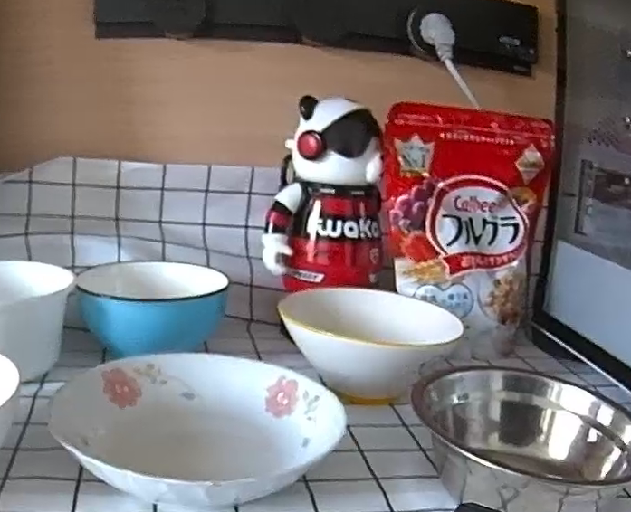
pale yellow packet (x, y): pale yellow packet not visible
blue bowl (x, y): x=151, y=317
the red cereal bag observed depth: 27.1 inches
the flowered dish at x=195, y=425 depth (from camera): 18.5 inches
